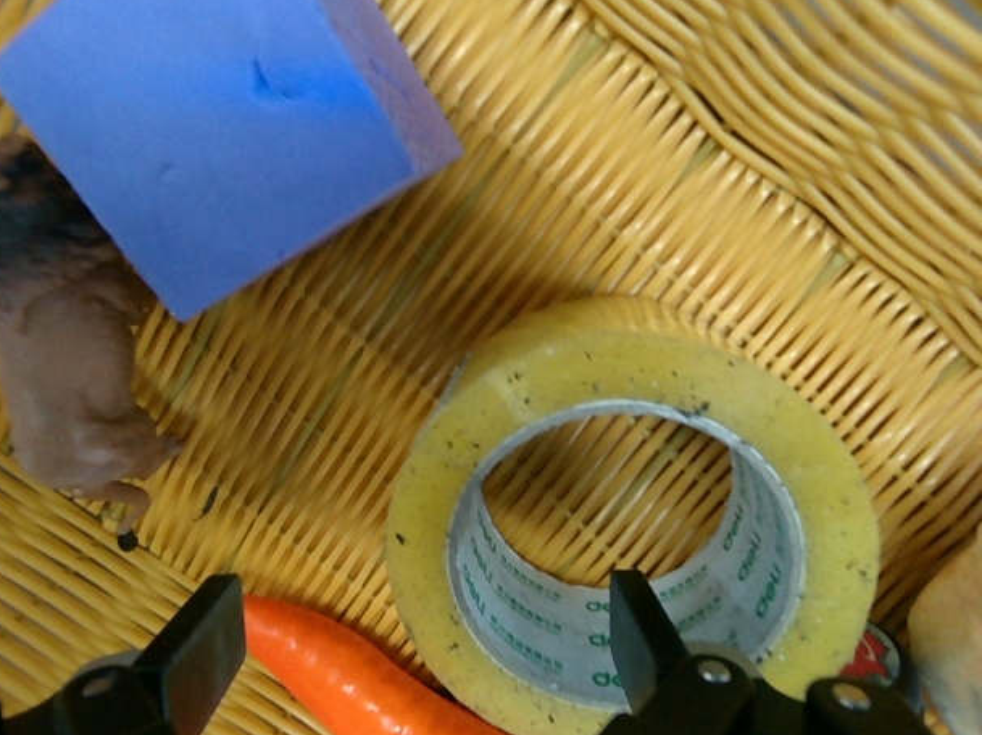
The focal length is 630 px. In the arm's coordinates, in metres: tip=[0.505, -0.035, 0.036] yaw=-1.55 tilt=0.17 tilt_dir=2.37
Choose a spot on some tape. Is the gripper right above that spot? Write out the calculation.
Tape: pixel (779, 585)
Going straight down, the gripper lands at: (428, 580)
Gap right in the image ≈ 0.082 m
Gap up in the image ≈ 0.012 m
Image right, in the arm's axes = (cos(yaw), sin(yaw)) = (cos(-1.55), sin(-1.55)) = (0.021, -1.000)
Image up, in the arm's axes = (-sin(yaw), cos(yaw)) = (1.000, 0.021)
Move = gap right · image right + gap up · image up = 0.082 · (0.021, -1.000) + 0.012 · (1.000, 0.021) = (0.014, -0.082) m
Target = tip + move = (0.505, -0.035) + (0.014, -0.082) = (0.519, -0.117) m
Length of the move = √(0.014² + (-0.082)²) = 0.083 m
Lined up (within 0.02 m)? 0.083 ≥ 0.02, so no
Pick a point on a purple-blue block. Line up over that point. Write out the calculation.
Purple-blue block: pixel (228, 110)
Going straight down, the gripper lands at: (428, 580)
Gap right in the image ≈ -0.026 m
Gap up in the image ≈ 0.112 m
Image right, in the arm's axes = (cos(yaw), sin(yaw)) = (cos(-1.55), sin(-1.55)) = (0.021, -1.000)
Image up, in the arm's axes = (-sin(yaw), cos(yaw)) = (1.000, 0.021)
Move = gap right · image right + gap up · image up = -0.026 · (0.021, -1.000) + 0.112 · (1.000, 0.021) = (0.111, 0.028) m
Target = tip + move = (0.505, -0.035) + (0.111, 0.028) = (0.616, -0.007) m
Length of the move = √(0.111² + 0.028²) = 0.114 m
Lined up already (within 0.02 m)? 0.114 ≥ 0.02, so no
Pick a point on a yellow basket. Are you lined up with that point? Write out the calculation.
Yellow basket: pixel (740, 145)
Going straight down, the gripper lands at: (428, 580)
Gap right in the image ≈ 0.075 m
Gap up in the image ≈ 0.109 m
Image right, in the arm's axes = (cos(yaw), sin(yaw)) = (cos(-1.55), sin(-1.55)) = (0.021, -1.000)
Image up, in the arm's axes = (-sin(yaw), cos(yaw)) = (1.000, 0.021)
Move = gap right · image right + gap up · image up = 0.075 · (0.021, -1.000) + 0.109 · (1.000, 0.021) = (0.111, -0.073) m
Target = tip + move = (0.505, -0.035) + (0.111, -0.073) = (0.616, -0.108) m
Length of the move = √(0.111² + (-0.073)²) = 0.133 m
Lined up (within 0.02 m)? 0.133 ≥ 0.02, so no
